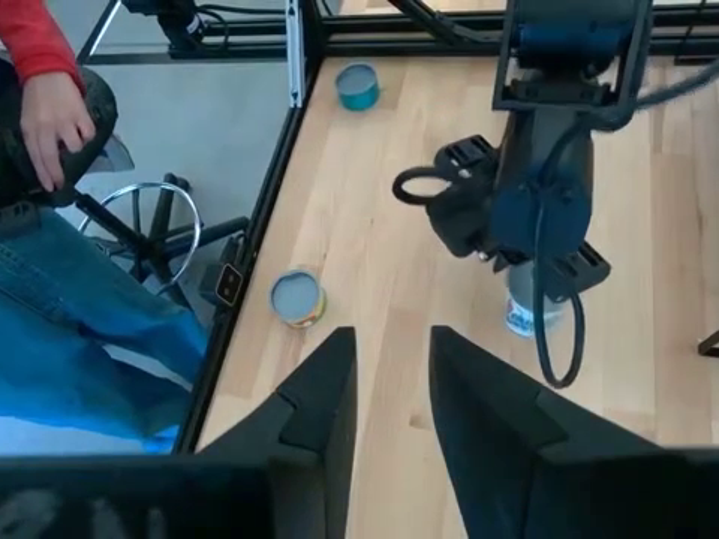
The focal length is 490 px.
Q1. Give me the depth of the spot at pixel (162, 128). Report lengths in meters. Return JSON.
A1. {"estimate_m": 1.980}

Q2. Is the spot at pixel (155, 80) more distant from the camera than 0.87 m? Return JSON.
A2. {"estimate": true}

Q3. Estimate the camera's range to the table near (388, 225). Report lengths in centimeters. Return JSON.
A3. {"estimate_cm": 62.9}

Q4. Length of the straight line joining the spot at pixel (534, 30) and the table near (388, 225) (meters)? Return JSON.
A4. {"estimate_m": 0.365}

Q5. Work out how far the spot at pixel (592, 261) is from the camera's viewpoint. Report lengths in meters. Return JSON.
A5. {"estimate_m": 0.375}

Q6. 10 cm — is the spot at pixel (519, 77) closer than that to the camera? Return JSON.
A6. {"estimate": false}

